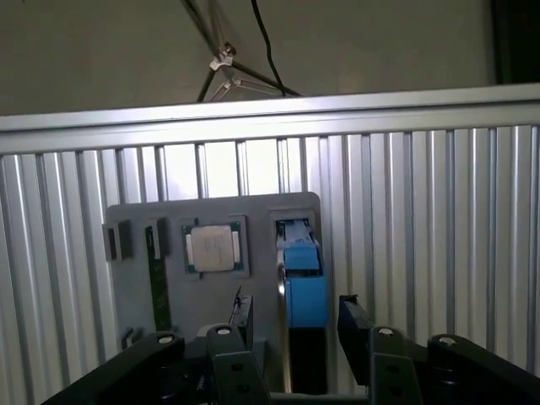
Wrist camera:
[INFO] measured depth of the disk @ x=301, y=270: 177 mm
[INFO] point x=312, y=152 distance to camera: 321 mm
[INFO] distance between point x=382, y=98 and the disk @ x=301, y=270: 217 mm
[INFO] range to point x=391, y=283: 330 mm
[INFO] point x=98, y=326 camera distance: 332 mm
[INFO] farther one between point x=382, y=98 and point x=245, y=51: point x=245, y=51
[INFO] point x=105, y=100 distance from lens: 1134 mm
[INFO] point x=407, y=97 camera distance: 318 mm
